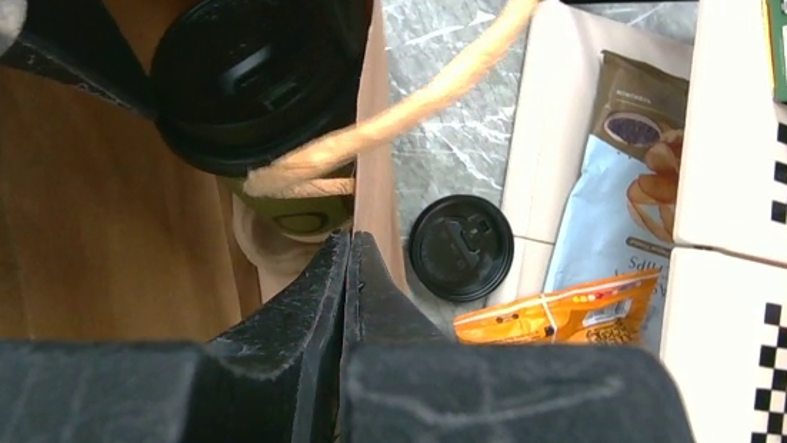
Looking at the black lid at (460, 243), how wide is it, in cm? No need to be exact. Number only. 9
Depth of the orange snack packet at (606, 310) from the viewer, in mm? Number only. 464
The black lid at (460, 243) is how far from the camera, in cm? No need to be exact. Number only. 49
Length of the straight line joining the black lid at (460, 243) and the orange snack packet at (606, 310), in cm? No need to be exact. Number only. 13
